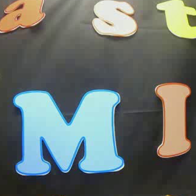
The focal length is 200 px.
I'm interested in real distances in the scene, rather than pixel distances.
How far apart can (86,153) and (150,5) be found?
0.832 m

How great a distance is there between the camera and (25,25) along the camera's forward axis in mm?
743

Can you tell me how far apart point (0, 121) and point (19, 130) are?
0.078 meters

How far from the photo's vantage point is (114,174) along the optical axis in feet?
1.892

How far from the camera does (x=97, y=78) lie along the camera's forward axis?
664 mm

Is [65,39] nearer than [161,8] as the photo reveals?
Yes

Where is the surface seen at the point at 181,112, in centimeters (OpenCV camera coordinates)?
(30.3, 5.4, 65.3)

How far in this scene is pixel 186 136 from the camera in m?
0.641

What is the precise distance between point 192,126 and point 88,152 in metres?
0.400

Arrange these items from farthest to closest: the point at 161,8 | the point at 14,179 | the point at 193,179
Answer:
the point at 161,8 → the point at 193,179 → the point at 14,179

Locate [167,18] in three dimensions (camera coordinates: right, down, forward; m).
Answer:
(0.317, -0.437, 0.804)

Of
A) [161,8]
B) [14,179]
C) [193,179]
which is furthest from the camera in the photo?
[161,8]

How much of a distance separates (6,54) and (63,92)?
305 mm

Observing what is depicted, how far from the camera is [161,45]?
74.7 centimetres

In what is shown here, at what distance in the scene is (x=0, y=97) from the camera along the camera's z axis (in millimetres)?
609

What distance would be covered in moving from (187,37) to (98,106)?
54.6cm

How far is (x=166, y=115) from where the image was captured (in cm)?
64.3

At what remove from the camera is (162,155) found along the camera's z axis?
61.2 cm

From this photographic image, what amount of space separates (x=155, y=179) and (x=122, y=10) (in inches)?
32.16

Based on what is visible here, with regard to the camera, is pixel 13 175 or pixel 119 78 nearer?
pixel 13 175

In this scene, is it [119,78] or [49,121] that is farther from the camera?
[119,78]

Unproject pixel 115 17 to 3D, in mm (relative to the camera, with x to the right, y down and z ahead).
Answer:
(68, -402, 784)

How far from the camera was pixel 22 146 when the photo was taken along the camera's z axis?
0.558m
